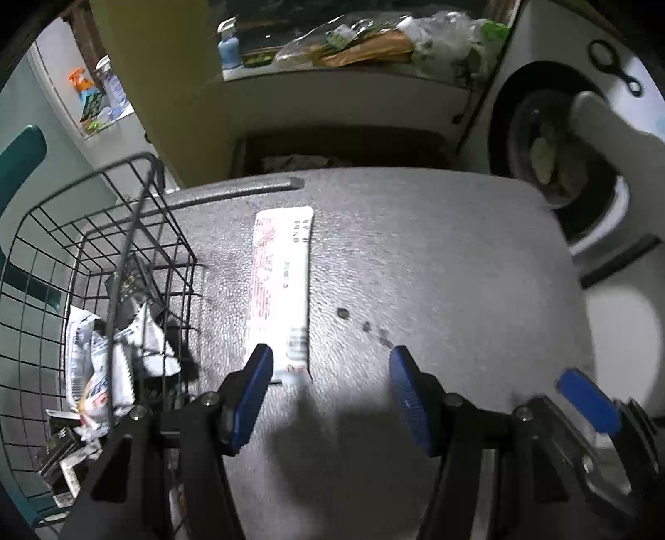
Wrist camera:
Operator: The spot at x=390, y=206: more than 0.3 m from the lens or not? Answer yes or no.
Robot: no
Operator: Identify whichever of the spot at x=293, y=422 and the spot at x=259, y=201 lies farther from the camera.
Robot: the spot at x=259, y=201
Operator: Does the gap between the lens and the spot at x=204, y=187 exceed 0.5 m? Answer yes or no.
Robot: no
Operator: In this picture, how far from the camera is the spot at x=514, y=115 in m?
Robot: 0.435 m
